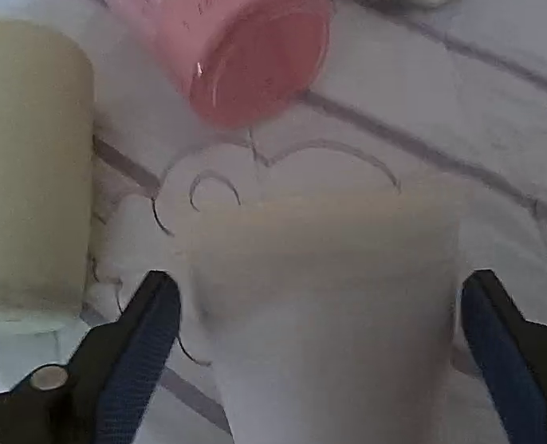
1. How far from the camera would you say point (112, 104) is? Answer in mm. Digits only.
214
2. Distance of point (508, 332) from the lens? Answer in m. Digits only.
0.083
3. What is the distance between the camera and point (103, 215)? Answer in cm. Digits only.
19.5
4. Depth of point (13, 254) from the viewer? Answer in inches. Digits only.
5.5
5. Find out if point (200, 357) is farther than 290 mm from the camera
no
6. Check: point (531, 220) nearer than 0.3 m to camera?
yes
